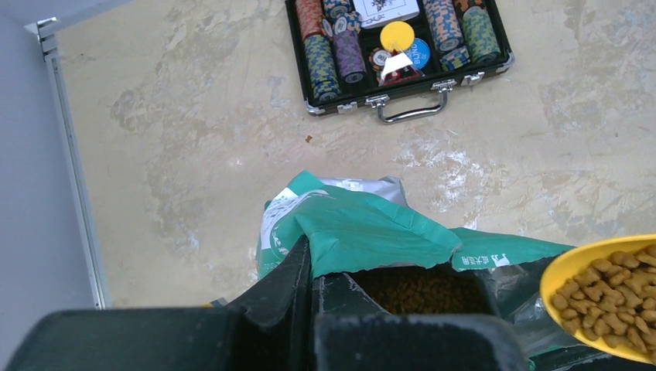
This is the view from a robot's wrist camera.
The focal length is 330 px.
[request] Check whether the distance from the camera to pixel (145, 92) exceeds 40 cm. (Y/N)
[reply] Y
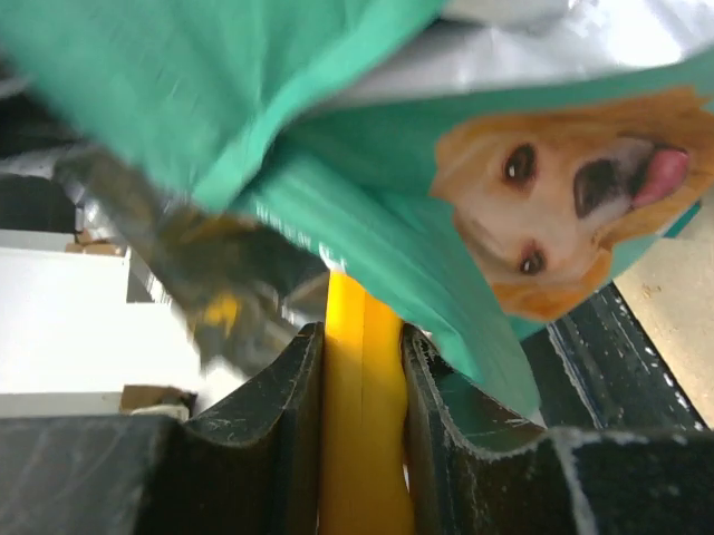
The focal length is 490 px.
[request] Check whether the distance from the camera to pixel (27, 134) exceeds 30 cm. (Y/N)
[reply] N
